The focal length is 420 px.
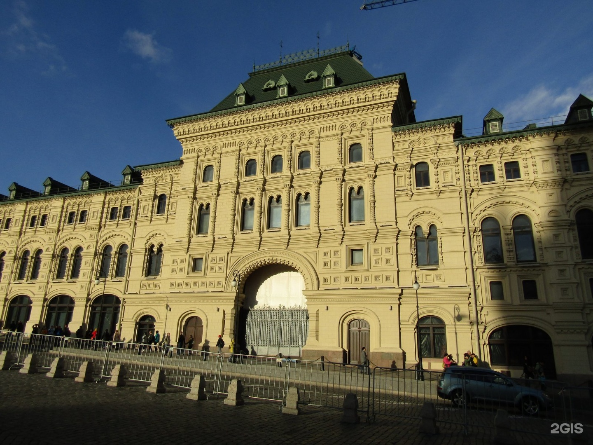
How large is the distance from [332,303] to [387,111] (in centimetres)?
1323

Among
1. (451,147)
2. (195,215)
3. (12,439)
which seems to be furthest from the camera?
(195,215)

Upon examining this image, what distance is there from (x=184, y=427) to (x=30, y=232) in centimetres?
3739

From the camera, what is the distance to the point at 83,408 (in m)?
11.4

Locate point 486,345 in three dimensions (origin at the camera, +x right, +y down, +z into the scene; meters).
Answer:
(10.20, 6.64, 22.64)

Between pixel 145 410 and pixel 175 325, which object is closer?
pixel 145 410

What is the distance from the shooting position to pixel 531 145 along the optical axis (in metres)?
24.7

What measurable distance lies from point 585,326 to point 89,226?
3623 centimetres

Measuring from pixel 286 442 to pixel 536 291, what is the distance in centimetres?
1897

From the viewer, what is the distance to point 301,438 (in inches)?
372

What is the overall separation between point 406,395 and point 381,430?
6203 mm

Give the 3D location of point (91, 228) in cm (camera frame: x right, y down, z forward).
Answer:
(-1781, 52, 3650)

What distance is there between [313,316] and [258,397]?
12.0 m

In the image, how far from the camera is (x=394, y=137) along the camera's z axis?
2781 cm

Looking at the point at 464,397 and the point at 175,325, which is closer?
the point at 464,397

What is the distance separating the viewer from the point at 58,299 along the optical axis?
35.8 meters

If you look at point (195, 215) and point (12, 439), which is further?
point (195, 215)

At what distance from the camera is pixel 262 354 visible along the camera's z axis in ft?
91.9

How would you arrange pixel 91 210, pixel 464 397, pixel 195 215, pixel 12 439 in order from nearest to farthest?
pixel 12 439
pixel 464 397
pixel 195 215
pixel 91 210

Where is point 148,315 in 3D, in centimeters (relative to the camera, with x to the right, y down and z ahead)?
(-1101, 687, 3128)

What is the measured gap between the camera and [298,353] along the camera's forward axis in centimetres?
2711

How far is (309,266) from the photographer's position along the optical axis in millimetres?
26984

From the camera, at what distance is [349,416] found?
11047mm
